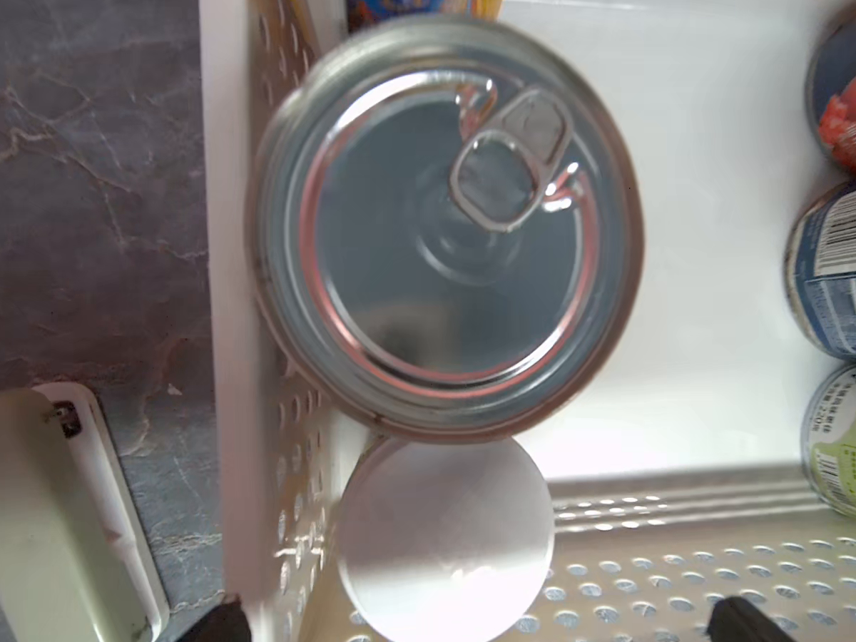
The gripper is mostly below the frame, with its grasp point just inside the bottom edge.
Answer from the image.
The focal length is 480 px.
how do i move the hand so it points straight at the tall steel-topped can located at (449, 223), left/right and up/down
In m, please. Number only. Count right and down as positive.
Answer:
-0.007, -0.063
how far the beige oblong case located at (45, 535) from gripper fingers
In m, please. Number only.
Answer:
0.159
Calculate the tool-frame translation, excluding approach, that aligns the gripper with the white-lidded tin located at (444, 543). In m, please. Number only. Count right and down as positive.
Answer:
-0.010, 0.024
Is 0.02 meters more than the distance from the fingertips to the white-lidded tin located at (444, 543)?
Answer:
no
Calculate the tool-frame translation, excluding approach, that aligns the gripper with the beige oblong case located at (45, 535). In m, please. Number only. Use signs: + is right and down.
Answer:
-0.145, 0.035
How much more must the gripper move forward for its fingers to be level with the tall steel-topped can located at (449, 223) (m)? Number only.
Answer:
0.047
